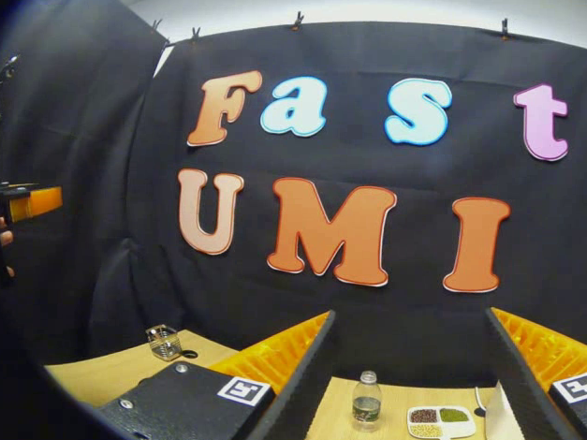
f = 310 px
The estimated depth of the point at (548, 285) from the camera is 47.9 cm.
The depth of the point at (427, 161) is 57.7 cm.
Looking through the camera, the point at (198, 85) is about 80.7 cm away.
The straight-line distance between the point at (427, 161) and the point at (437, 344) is 49.2 cm.
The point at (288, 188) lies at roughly 69.8 cm from the camera.
